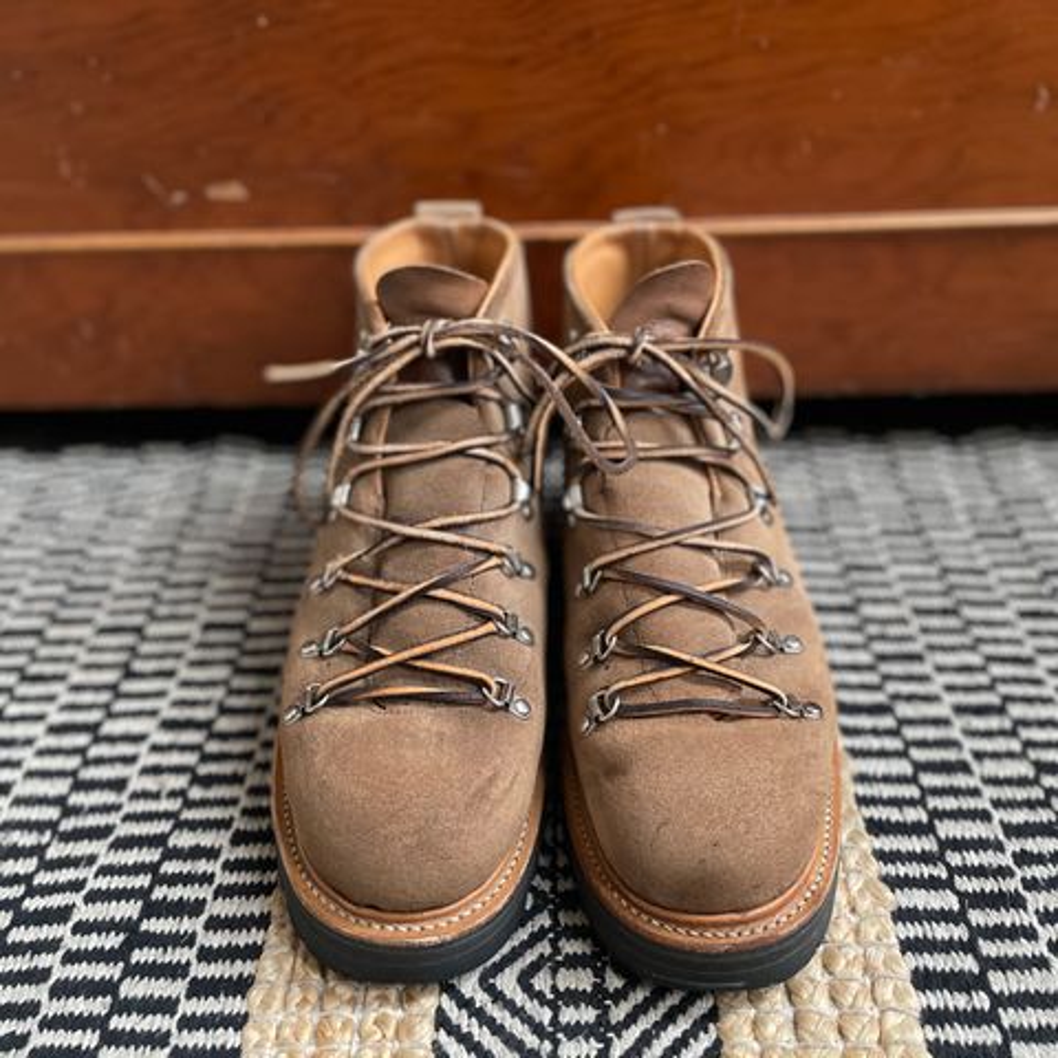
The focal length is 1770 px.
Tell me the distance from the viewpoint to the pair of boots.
75.6 centimeters.
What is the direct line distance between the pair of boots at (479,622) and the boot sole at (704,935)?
16.5 centimeters.
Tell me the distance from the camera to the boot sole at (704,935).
68.0 centimeters.
